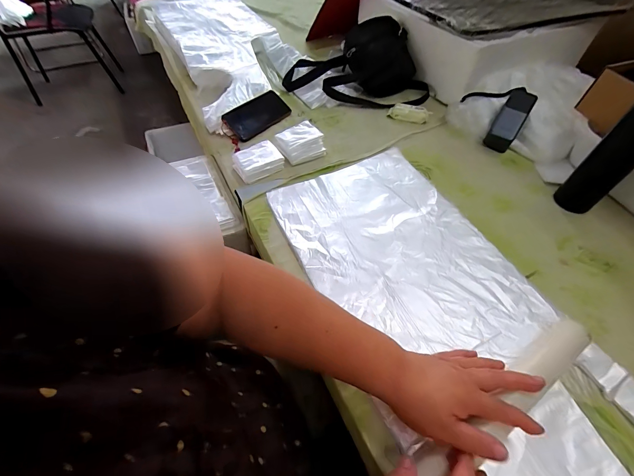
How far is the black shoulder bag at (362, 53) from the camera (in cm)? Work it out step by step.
Edge pixels: (282, 85), (427, 85)
Real span across the view ≈ 37.9 cm
Span in pixels = 427 − 282 = 145 px
Focal length ≈ 300 px
Distance = focal length × real span ÷ span in pixels = 300 × 37.9 ÷ 145 = 78.4 cm
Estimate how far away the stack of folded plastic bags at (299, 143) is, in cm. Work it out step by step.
Edge pixels: (281, 153), (322, 133)
Real span across the view ≈ 9.7 cm
Span in pixels = √((322 − 281)² + (153 − 133)²) = 46 px
Distance = focal length × real span ÷ span in pixels = 300 × 9.7 ÷ 46 = 63.3 cm
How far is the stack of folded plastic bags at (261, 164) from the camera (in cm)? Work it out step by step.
Edge pixels: (235, 171), (279, 151)
Real span across the view ≈ 10.0 cm
Span in pixels = √((279 − 235)² + (171 − 151)²) = 48 px
Distance = focal length × real span ÷ span in pixels = 300 × 10.0 ÷ 48 = 62.5 cm
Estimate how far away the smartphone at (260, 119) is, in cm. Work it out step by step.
Edge pixels: (230, 131), (282, 99)
Real span across the view ≈ 14.7 cm
Span in pixels = √((282 − 230)² + (131 − 99)²) = 61 px
Distance = focal length × real span ÷ span in pixels = 300 × 14.7 ÷ 61 = 72.3 cm
